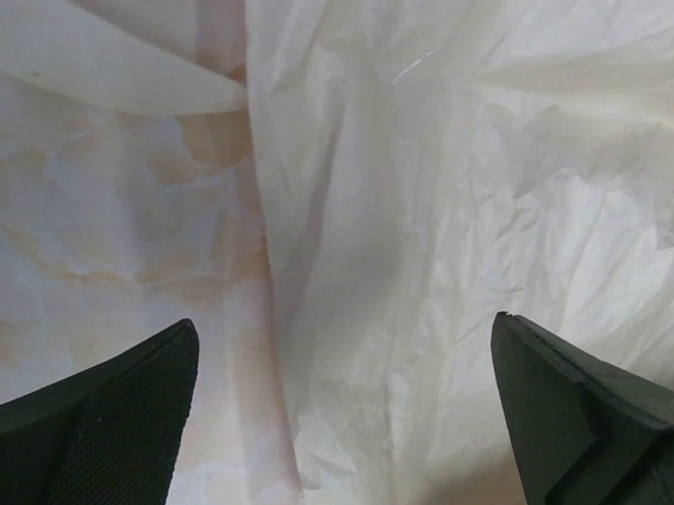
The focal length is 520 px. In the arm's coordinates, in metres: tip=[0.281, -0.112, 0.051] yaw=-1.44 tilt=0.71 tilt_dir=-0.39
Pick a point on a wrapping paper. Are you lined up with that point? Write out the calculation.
Wrapping paper: pixel (519, 128)
Where the gripper would land if lowered vertically: (307, 287)
Offset right in the image ≈ 0.087 m
Offset up in the image ≈ 0.056 m
Image right, in the arm's axes = (cos(yaw), sin(yaw)) = (cos(-1.44), sin(-1.44)) = (0.130, -0.991)
Image up, in the arm's axes = (-sin(yaw), cos(yaw)) = (0.991, 0.130)
Move = offset right × image right + offset up × image up = 0.087 × (0.130, -0.991) + 0.056 × (0.991, 0.130) = (0.067, -0.079) m
Goal = tip + move = (0.281, -0.112) + (0.067, -0.079) = (0.348, -0.191) m
Length of the move = √(0.067² + (-0.079)²) = 0.104 m
Lined up (within 0.02 m)? 0.104 ≥ 0.02, so no
